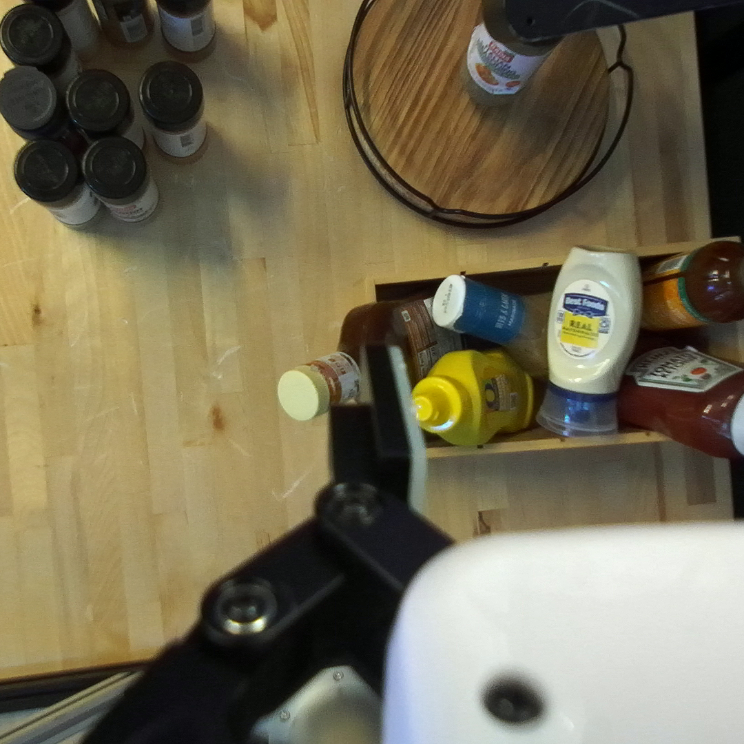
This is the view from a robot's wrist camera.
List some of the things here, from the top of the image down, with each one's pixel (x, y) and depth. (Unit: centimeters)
spice jar with black lid: [170, 94], 50.6 cm
spice jar with black lid: [98, 104], 50.2 cm
round wooden tray: [448, 156], 61.3 cm
spice jar with black lid: [115, 169], 50.2 cm
spice jar with black lid: [47, 172], 49.7 cm
blue bottle with white cap: [517, 323], 55.2 cm
glass bottle with label: [306, 392], 45.9 cm
yellow mustard bottle: [468, 397], 51.9 cm

